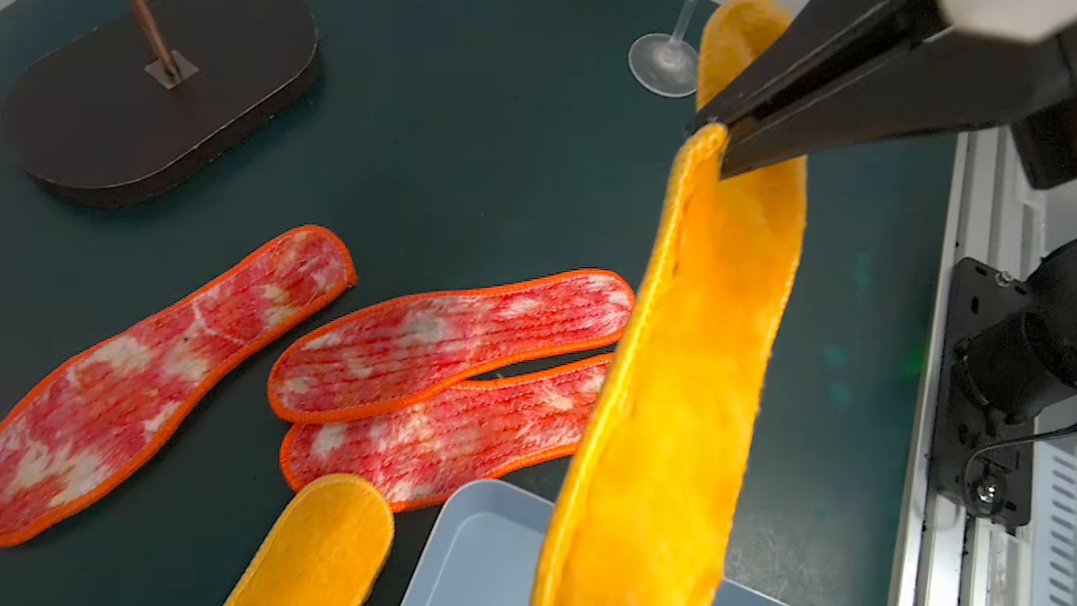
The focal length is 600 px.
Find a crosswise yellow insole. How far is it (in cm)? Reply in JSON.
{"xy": [630, 564], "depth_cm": 13.9}
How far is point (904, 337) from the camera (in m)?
0.461
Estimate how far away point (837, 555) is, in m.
0.386
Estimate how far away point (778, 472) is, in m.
0.400
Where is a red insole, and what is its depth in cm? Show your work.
Position in the image: (380, 358)
Edge pixels: (269, 393), (626, 283)
Apparent size = sqrt((626 - 269)**2 + (393 - 283)**2) = 374 px
Actual size ~ 24.0 cm
Distance from the camera = focal length * actual size / apparent size = 600 * 24.0 / 374 = 38.5 cm
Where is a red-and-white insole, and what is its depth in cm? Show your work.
Position in the image: (112, 403)
Edge pixels: (111, 339), (180, 421)
Apparent size = sqrt((180 - 111)**2 + (421 - 339)**2) = 107 px
Actual size ~ 6.3 cm
Distance from the camera = focal length * actual size / apparent size = 600 * 6.3 / 107 = 35.3 cm
